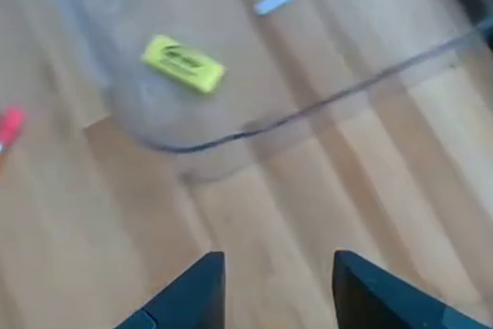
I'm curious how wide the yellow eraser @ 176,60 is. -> I'd say 2.4 cm.
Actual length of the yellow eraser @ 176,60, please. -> Probably 5.5 cm.
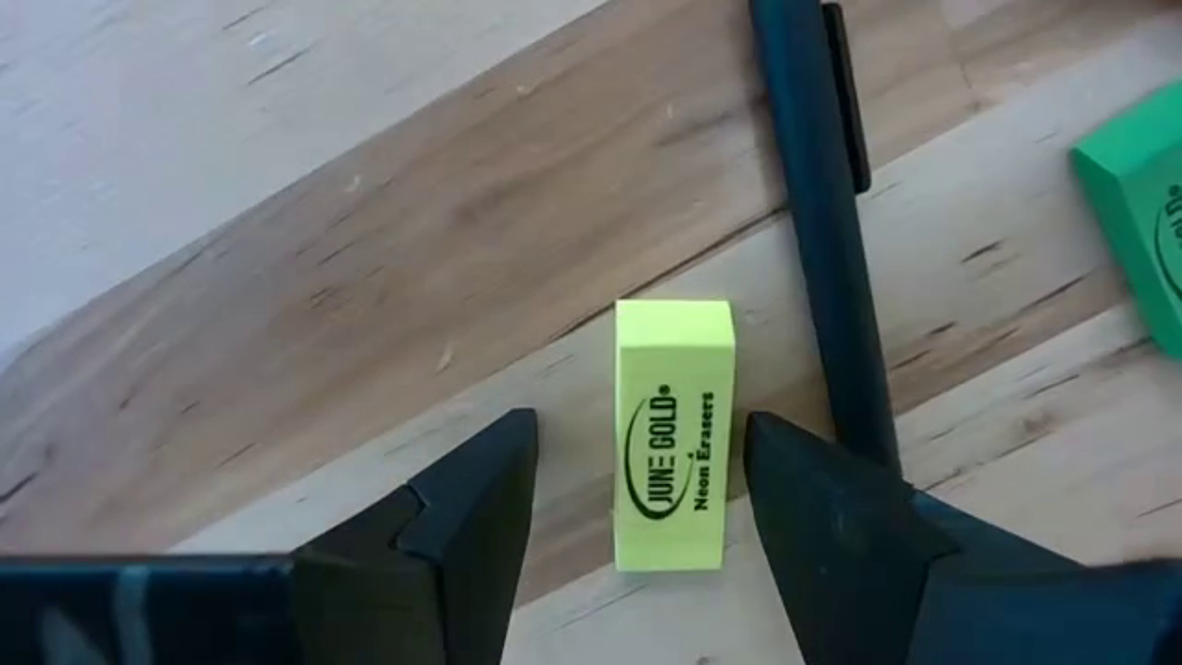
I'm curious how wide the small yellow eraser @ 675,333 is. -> I'd say 1.7 cm.
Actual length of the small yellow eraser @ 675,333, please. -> Probably 4.4 cm.
